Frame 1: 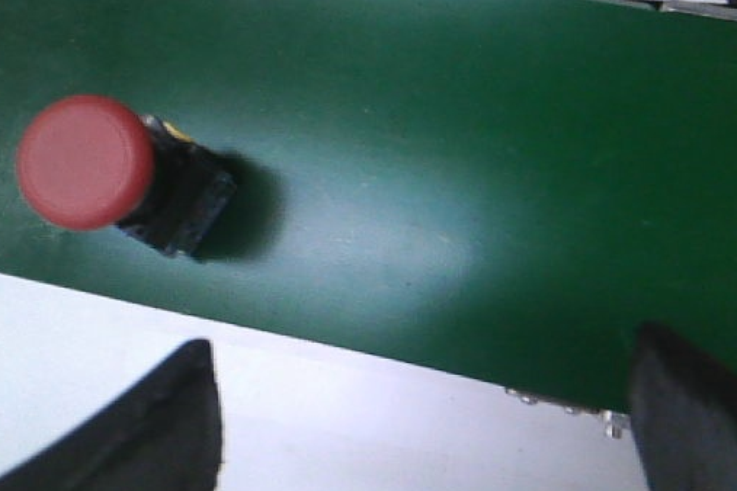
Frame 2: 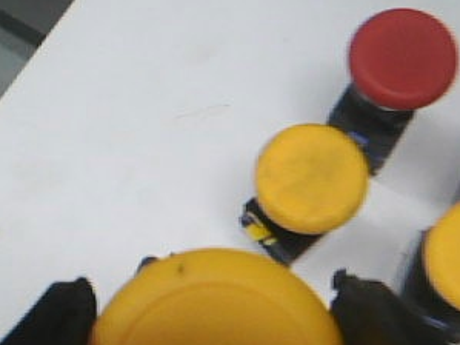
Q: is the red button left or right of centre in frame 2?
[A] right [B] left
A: A
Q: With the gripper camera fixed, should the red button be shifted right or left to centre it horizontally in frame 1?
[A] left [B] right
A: B
